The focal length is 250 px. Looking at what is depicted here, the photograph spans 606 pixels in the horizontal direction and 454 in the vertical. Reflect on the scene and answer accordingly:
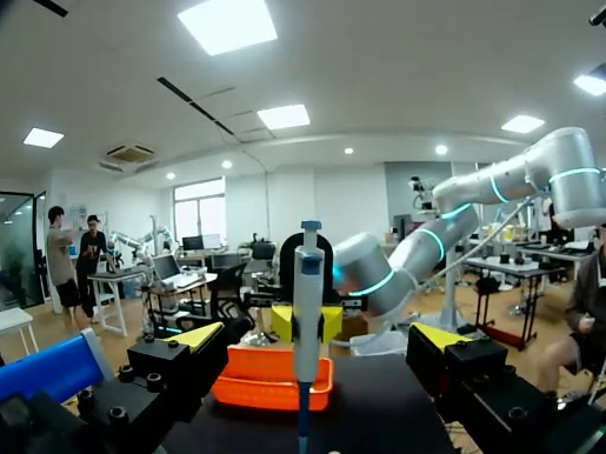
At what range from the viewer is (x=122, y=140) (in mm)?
2746

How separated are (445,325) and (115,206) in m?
5.924

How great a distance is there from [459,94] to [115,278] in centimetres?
465.0

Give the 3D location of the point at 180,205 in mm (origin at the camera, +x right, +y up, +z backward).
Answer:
(-3096, 566, -5778)

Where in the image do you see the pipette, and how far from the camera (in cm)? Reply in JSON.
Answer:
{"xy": [308, 328], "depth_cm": 19.0}

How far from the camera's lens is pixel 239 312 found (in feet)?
5.872

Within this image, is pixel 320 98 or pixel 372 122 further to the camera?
pixel 372 122

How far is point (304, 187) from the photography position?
17.418 ft

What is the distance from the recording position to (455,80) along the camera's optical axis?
1990 mm

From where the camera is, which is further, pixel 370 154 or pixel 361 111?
pixel 370 154

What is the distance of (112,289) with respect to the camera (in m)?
3.784

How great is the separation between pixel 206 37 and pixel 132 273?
109.91 inches

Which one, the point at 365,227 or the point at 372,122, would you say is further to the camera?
the point at 365,227

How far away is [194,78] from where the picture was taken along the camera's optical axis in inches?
74.85

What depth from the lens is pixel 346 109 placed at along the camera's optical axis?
297.4 cm

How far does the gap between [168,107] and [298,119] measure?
1657 millimetres

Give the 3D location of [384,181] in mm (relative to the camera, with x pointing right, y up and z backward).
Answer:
(1776, 1007, -5239)

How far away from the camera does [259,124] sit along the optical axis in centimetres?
326.3
